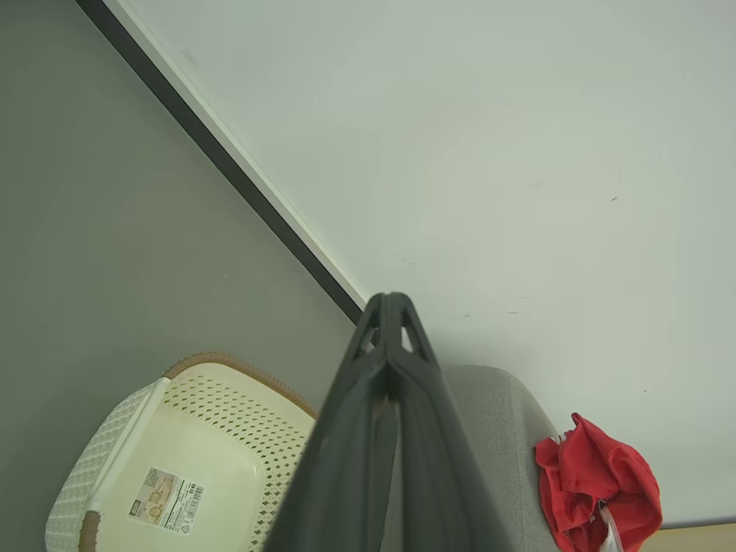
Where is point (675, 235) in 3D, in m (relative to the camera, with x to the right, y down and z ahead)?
(0.538, -0.072, 0.607)

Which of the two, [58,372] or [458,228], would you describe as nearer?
[58,372]

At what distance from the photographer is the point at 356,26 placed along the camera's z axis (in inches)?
20.21

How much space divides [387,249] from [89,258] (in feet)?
1.53

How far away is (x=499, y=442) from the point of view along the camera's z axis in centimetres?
60.1

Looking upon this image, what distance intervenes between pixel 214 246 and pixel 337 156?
10.11 inches

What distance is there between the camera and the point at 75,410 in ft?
1.30

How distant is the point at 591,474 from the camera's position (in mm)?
530

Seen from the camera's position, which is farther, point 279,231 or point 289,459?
point 279,231

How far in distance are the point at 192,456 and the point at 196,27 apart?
61.2 centimetres

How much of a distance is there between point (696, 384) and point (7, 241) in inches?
49.95

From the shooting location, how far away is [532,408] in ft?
2.25

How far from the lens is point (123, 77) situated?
58.6 centimetres

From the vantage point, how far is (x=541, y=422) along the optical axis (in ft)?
2.22

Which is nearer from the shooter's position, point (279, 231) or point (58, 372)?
point (58, 372)

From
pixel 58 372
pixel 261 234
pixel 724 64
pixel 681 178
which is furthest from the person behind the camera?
pixel 261 234

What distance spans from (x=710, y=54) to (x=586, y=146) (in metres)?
0.18

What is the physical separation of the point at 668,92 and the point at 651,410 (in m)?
0.78

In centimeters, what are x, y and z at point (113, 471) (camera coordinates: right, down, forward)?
(-21.5, 16.5, 30.4)

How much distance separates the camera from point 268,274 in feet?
2.34

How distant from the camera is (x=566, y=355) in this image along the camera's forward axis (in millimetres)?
812

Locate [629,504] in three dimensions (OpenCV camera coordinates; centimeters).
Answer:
(39.2, 34.1, 49.9)

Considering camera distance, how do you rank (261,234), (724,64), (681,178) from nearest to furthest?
(724,64) → (681,178) → (261,234)
